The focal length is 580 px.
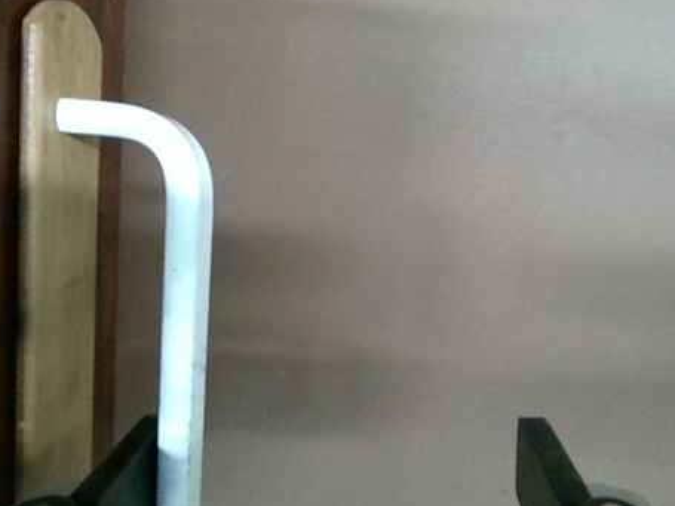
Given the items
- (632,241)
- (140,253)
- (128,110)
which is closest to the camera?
(128,110)

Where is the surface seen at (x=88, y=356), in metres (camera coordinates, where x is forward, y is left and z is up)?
(0.156, 0.065, -0.027)

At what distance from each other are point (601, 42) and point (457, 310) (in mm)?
143

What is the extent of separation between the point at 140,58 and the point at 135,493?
210 millimetres

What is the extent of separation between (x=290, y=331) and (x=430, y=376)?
7.2 centimetres

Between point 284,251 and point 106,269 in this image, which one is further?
point 284,251

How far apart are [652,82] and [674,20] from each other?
0.098 feet

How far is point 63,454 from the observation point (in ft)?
0.493

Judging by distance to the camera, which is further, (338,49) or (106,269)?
(338,49)

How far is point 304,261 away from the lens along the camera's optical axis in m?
0.280

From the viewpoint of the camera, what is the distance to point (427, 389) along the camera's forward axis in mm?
281

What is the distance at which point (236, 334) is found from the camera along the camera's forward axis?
287 mm

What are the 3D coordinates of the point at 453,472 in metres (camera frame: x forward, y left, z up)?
(0.285, -0.058, -0.109)

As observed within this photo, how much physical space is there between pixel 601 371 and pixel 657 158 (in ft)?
0.348

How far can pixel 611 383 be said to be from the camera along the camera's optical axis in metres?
0.272

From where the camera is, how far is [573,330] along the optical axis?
0.271 meters

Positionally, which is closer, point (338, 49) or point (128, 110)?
point (128, 110)

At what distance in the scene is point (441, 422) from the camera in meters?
0.283

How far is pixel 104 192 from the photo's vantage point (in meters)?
0.160

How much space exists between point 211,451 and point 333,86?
0.622ft

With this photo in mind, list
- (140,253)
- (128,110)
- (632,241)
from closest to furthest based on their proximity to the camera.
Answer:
1. (128,110)
2. (632,241)
3. (140,253)

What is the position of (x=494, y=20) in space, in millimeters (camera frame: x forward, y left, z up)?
(257, -73, 108)

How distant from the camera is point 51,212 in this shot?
139 millimetres
